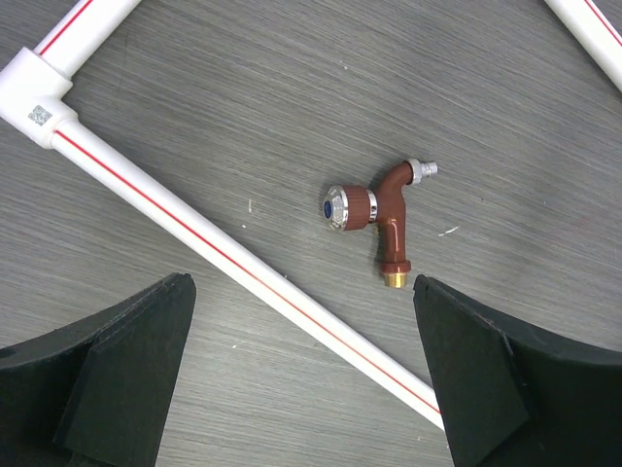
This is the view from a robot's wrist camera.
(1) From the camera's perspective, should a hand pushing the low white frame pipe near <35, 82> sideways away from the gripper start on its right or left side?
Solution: right
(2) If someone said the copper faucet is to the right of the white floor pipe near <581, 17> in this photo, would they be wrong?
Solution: yes
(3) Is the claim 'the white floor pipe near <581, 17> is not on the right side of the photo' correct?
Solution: no
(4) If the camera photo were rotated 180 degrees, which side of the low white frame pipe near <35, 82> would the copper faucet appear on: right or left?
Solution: left
